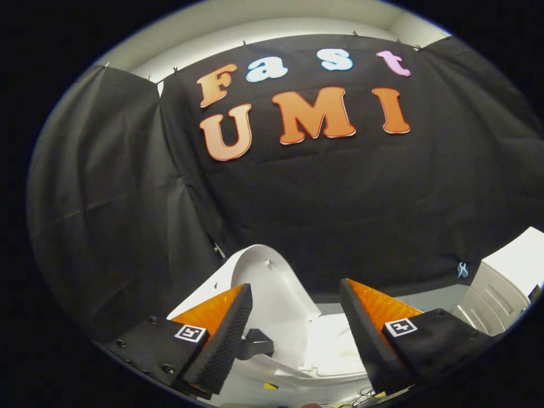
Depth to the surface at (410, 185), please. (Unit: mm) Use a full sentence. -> Relative to the camera, the surface at (410, 185) sits at a depth of 772 mm.
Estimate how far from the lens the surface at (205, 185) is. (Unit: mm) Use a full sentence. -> The depth of the surface at (205, 185) is 1106 mm.
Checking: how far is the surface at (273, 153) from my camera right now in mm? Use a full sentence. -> The distance from the camera to the surface at (273, 153) is 929 mm.
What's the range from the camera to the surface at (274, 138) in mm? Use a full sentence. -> From the look of it, the surface at (274, 138) is 910 mm from the camera.
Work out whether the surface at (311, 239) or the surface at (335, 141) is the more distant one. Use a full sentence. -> Comparing the surface at (335, 141) and the surface at (311, 239), the more distant object is the surface at (311, 239).
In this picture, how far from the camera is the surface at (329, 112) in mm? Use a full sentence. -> The surface at (329, 112) sits 811 mm from the camera.
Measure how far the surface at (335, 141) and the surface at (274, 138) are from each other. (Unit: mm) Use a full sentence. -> The direct distance between the surface at (335, 141) and the surface at (274, 138) works out to 309 mm.
